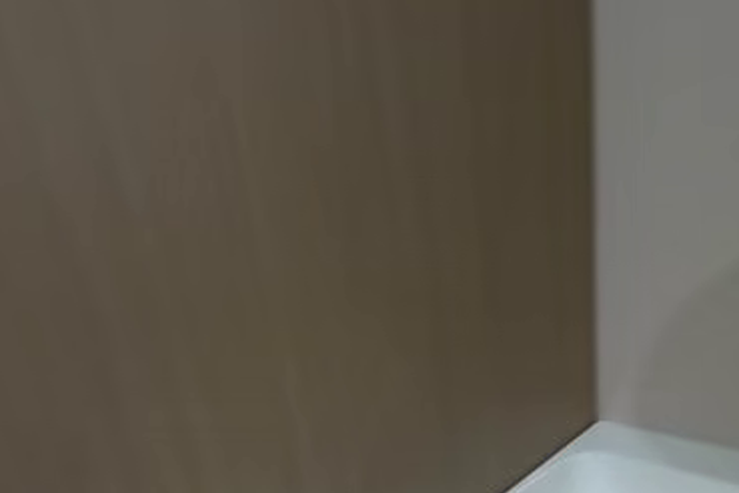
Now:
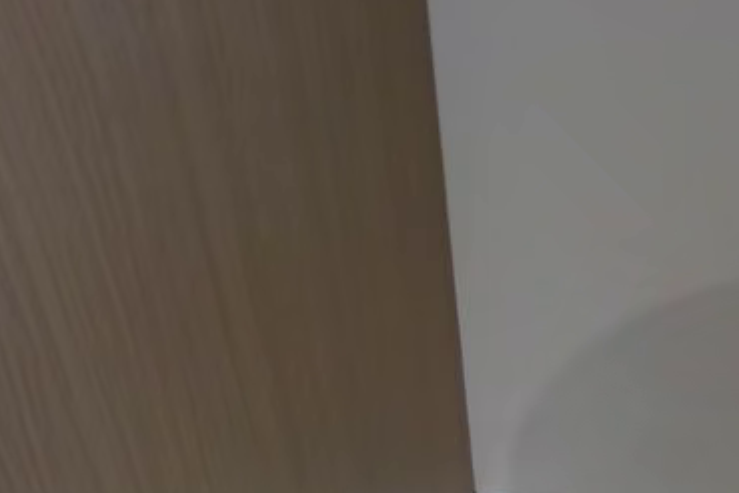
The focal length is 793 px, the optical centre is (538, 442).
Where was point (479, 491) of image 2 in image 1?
[602, 417]
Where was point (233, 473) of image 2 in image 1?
[383, 354]
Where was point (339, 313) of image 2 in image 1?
[487, 219]
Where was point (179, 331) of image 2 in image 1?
[348, 213]
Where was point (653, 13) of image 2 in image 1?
out of view
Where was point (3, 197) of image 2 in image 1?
[217, 68]
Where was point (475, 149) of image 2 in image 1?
[626, 72]
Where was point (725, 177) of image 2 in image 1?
out of view
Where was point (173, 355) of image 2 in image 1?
[342, 234]
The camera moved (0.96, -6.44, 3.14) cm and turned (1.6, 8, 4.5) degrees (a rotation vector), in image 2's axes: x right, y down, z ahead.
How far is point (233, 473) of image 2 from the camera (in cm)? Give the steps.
Match in image 1: (383, 354)
Lens distortion: small
Corrected for the turn = (383, 354) rotated by (-1.6, -8, -4.5) degrees = (259, 391)
Shift in y = 391 - 473 = -82 px
Pixels from centre = 391 - 442 = -51 px
Depth = (focal length * move down - pixels from centre * move ahead) / shift = (793 * (-6.44) - (-51) * 3.14) / (-82) = (-5106.92 - (-160.14)) / (-82) = -4946.78 / (-82) = 60.3 cm
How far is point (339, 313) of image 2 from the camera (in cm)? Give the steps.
Match in image 1: (487, 219)
Lens distortion: small
Corrected for the turn = (487, 219) rotated by (-1.6, -8, -4.5) degrees = (358, 248)
Shift in y = 248 - 313 = -65 px
Pixels from centre = 248 - 442 = -194 px
Depth = (focal length * move down - pixels from centre * move ahead) / shift = (793 * (-6.44) - (-194) * 3.14) / (-65) = (-5106.92 - (-609.16)) / (-65) = -4497.76 / (-65) = 69.2 cm
